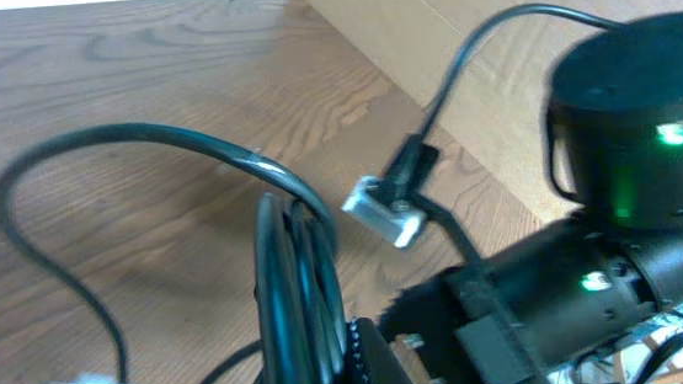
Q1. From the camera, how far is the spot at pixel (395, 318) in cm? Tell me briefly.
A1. The camera is 18.7 cm from the spot at pixel (395, 318).

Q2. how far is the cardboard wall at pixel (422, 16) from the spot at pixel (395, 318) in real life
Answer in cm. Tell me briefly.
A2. Close to 77.2 cm.

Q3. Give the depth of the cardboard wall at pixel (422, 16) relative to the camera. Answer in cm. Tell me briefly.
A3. The camera is 82.0 cm from the cardboard wall at pixel (422, 16).

